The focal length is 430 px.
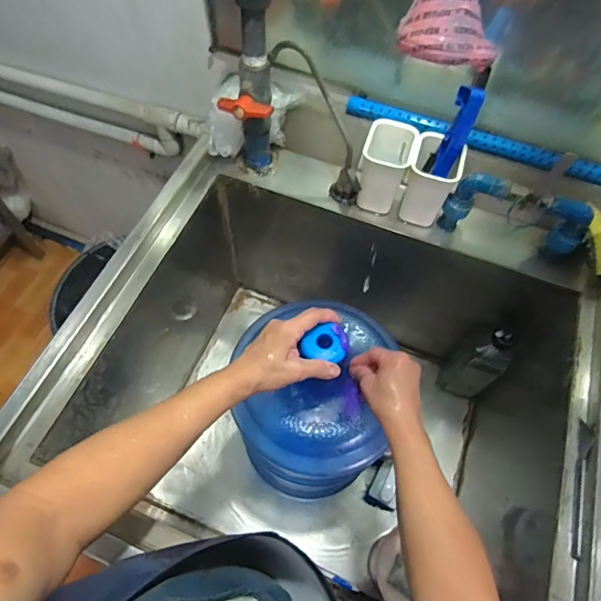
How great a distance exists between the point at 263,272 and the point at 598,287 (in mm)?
663

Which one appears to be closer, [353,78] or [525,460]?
[353,78]

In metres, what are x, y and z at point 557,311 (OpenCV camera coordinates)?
(0.405, 0.019, 0.683)

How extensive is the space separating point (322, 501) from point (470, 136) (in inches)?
28.13

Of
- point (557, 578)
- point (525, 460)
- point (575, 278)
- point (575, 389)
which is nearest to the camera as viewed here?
point (557, 578)

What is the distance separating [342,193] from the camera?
720mm

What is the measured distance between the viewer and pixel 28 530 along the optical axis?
29.8 centimetres

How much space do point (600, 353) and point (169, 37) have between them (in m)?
0.859

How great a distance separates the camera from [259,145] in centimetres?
72.1

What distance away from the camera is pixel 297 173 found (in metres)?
0.757

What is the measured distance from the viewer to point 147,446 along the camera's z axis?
0.386 metres

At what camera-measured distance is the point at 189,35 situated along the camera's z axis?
76.3 centimetres

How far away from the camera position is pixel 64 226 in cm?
169.0

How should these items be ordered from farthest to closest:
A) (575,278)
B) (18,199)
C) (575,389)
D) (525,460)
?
(18,199)
(525,460)
(575,278)
(575,389)

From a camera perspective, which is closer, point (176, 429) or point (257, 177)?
point (176, 429)

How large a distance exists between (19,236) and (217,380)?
1.459 metres

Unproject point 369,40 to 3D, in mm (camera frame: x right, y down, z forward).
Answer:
(103, -386, 657)

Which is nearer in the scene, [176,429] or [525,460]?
[176,429]

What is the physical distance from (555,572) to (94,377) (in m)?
0.611

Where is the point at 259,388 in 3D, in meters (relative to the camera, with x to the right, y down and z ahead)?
(-0.043, 0.094, 0.458)

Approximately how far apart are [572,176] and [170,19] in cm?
70.0

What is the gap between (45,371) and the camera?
1.781ft

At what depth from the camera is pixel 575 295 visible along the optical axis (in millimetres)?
656
